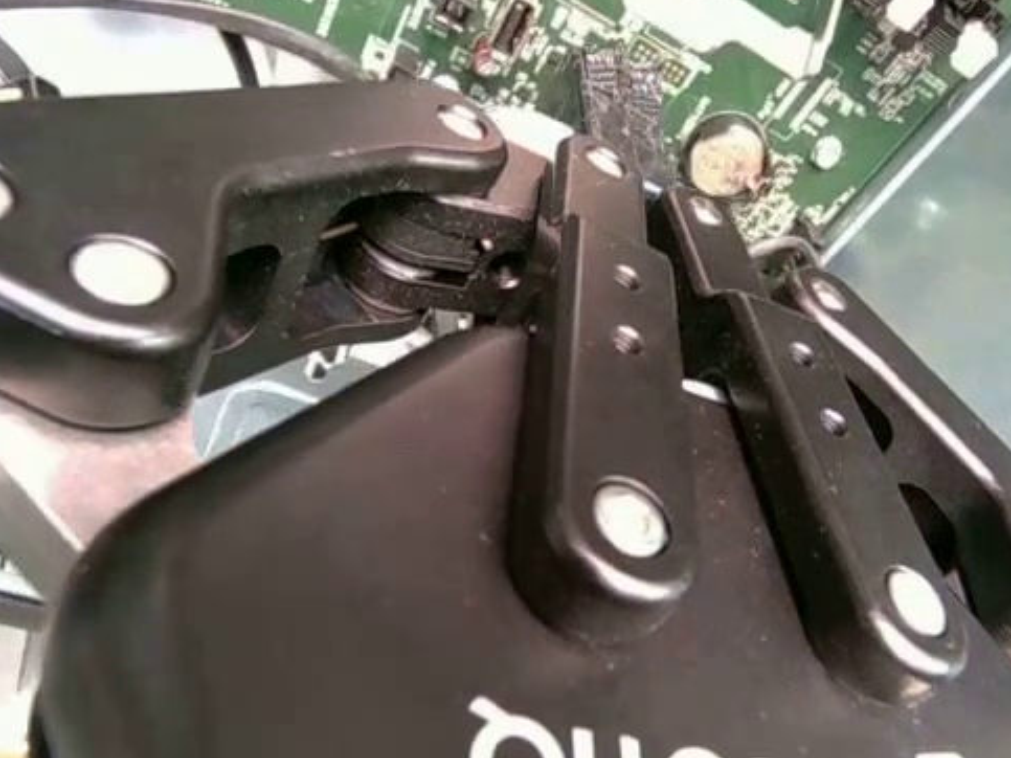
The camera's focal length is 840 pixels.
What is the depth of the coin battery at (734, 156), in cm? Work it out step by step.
True size ≈ 2.3 cm
Edge pixels: (685, 143), (770, 167)
Apparent size = sqrt((770 - 685)^2 + (167 - 143)^2) = 88 px
Distance from the camera = focal length * true size / apparent size = 840 * 2.3 / 88 = 22.0 cm
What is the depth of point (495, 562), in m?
0.071
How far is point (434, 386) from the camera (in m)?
0.083
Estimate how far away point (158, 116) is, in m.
0.087
